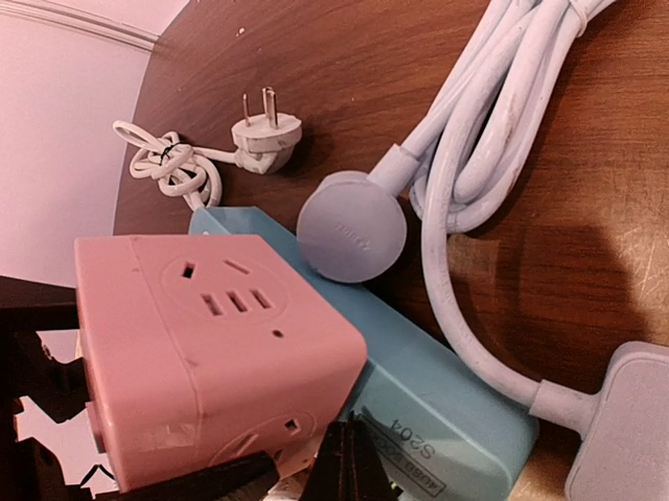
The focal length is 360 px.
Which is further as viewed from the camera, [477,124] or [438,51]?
[438,51]

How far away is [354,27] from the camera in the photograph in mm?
163

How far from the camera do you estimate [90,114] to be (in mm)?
482

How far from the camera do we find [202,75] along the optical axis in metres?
0.295

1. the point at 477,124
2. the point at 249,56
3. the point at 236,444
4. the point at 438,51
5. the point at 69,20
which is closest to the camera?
the point at 236,444

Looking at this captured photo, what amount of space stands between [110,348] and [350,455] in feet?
0.185

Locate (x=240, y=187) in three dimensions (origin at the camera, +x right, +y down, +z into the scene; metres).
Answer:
(-0.063, -0.039, 0.218)

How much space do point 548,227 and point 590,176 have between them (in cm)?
2.1

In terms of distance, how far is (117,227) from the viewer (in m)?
0.464

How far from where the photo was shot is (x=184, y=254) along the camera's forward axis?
3.47 inches

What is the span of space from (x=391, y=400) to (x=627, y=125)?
108 mm

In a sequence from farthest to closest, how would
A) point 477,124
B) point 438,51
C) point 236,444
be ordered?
point 438,51 > point 477,124 > point 236,444

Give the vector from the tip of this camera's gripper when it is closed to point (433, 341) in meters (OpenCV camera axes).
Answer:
(0.029, -0.024, 0.017)

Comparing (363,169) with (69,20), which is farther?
(69,20)

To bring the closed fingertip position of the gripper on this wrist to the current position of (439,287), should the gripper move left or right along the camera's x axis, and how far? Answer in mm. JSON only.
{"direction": "right", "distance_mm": 26}

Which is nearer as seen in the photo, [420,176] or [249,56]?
[420,176]

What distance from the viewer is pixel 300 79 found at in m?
0.189

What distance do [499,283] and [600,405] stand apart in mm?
54

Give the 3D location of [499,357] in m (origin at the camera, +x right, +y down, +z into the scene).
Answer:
(0.052, 0.036, 0.104)

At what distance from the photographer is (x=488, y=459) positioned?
0.069 meters

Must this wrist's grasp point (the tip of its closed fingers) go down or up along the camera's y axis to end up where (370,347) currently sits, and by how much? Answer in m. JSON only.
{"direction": "up", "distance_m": 0.027}

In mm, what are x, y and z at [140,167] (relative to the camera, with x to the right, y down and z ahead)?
(-189, -77, 295)

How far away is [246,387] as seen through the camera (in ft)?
0.199

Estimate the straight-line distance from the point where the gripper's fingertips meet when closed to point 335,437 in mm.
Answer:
14

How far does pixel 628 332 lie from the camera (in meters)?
0.077

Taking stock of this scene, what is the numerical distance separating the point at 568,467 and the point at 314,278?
108 mm

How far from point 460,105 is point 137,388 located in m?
0.102
